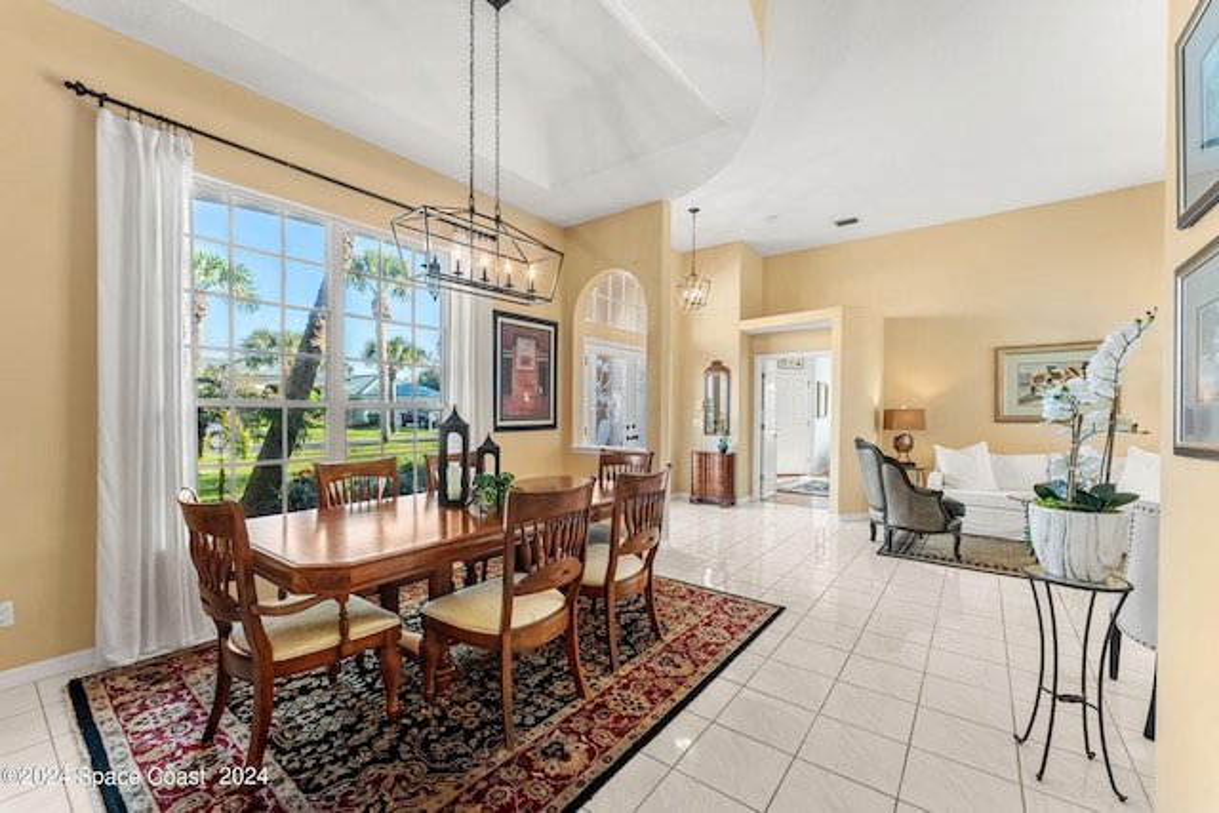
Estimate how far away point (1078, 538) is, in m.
1.607
